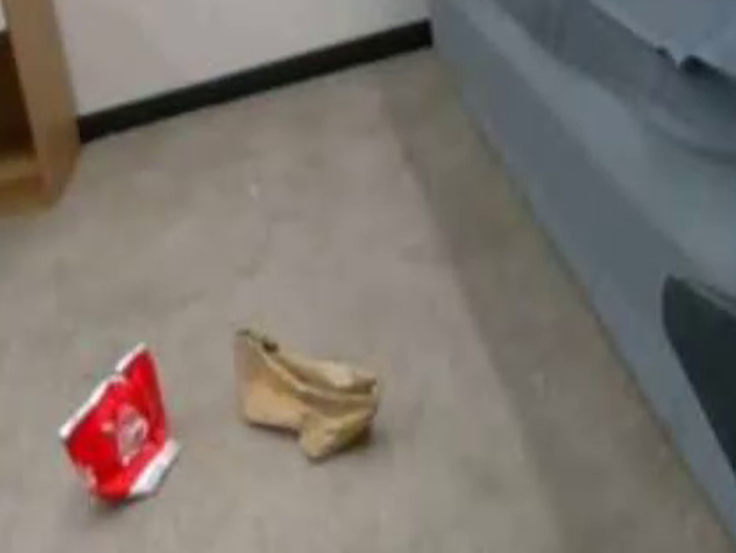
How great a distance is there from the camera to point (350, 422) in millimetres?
884

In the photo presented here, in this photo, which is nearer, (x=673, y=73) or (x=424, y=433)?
(x=673, y=73)

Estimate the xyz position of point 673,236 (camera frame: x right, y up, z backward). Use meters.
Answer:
(0.221, 0.023, -0.676)

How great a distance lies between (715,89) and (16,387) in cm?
89.1

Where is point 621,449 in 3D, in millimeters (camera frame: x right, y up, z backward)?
(226, -117, -835)

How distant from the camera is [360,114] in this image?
1.709m

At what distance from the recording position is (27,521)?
88.9 cm

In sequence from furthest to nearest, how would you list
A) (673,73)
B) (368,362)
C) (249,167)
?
(249,167), (368,362), (673,73)

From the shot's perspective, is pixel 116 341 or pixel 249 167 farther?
pixel 249 167

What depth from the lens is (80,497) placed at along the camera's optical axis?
908 mm

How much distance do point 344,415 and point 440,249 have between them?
365 millimetres

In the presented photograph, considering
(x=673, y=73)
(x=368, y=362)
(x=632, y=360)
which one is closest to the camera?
(x=673, y=73)

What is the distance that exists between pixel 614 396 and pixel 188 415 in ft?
1.497

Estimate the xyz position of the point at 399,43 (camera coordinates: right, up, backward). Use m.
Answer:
(0.067, 0.395, -1.982)

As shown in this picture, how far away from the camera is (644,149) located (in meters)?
0.700

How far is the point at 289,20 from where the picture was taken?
193.2cm

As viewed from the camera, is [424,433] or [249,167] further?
[249,167]

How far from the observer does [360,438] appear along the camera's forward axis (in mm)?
913

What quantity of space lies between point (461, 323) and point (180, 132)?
99.6cm

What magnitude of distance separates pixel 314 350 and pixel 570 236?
311 mm

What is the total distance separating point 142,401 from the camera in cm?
93.4

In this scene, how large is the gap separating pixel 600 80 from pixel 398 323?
0.385 metres

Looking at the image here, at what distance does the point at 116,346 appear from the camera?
1155 mm
